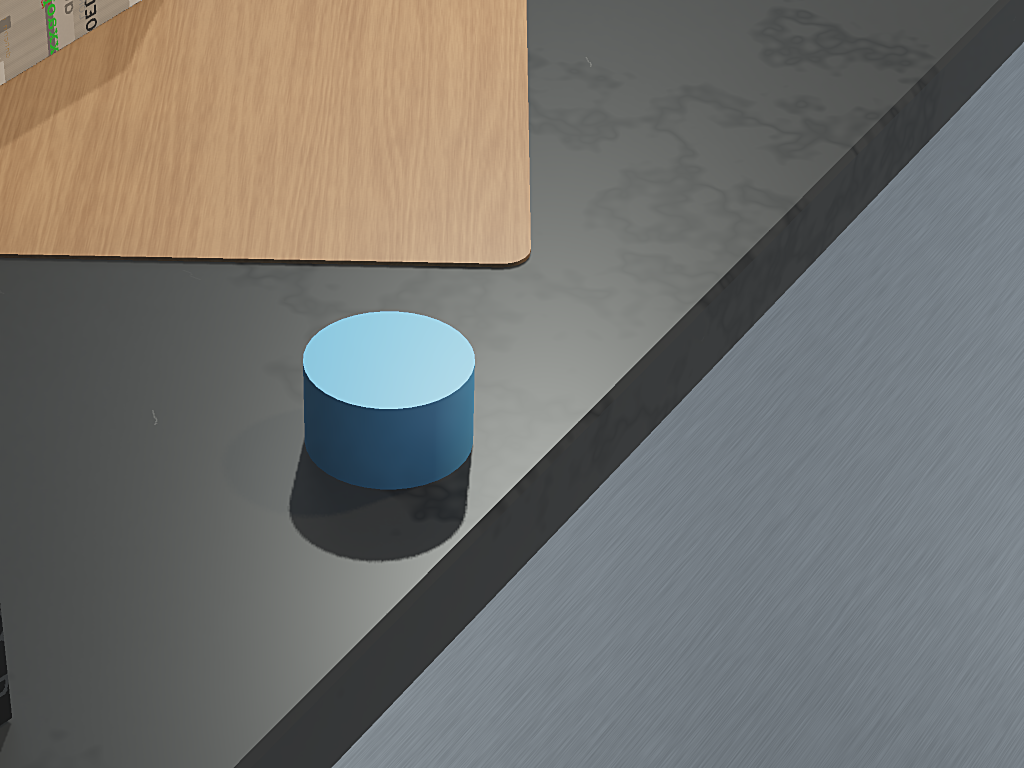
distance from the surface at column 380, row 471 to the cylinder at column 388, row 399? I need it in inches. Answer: 0.8
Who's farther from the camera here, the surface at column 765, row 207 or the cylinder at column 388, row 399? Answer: surface at column 765, row 207
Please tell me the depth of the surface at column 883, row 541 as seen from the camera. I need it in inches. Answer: 73.1
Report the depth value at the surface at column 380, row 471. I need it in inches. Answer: 26.9
